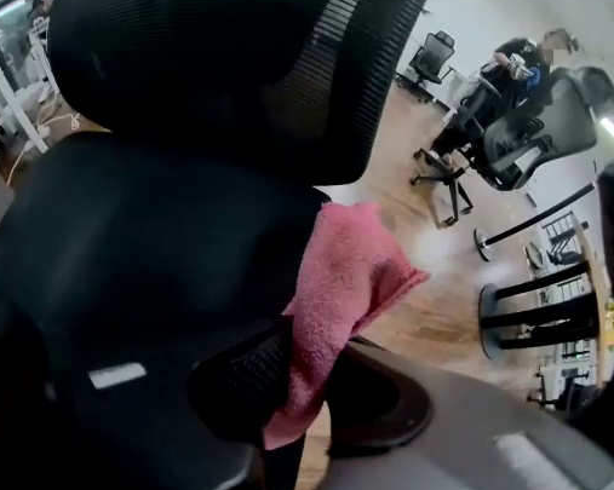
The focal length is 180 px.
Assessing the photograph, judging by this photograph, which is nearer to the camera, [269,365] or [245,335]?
[269,365]

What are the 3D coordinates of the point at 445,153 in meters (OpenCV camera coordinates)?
(0.980, -0.639, 1.004)

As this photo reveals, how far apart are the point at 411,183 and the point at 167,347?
126.4 centimetres

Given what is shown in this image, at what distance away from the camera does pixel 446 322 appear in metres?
0.787

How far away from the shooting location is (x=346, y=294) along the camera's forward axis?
0.092m

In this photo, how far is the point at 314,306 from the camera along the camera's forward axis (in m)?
0.093

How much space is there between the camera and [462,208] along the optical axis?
108.3cm

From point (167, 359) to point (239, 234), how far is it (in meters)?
0.112

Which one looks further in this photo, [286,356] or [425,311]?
[425,311]

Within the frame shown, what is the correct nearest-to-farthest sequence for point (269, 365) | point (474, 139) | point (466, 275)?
point (269, 365) < point (474, 139) < point (466, 275)

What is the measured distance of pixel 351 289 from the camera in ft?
0.306

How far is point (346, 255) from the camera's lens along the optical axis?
96 millimetres

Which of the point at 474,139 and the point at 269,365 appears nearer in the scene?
the point at 269,365

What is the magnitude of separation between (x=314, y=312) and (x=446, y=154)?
4.946 feet

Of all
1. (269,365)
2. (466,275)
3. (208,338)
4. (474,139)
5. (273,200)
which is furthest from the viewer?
(466,275)

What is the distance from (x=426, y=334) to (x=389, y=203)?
2.255ft

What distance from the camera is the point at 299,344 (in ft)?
0.298

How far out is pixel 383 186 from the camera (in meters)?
0.923

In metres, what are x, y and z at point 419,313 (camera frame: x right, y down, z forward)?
(0.530, 0.337, 0.762)

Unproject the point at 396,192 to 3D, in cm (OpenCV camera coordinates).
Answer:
(50.9, -29.1, 94.1)

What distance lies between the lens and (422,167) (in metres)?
1.102

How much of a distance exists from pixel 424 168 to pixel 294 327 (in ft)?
4.749

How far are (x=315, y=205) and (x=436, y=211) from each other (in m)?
1.174
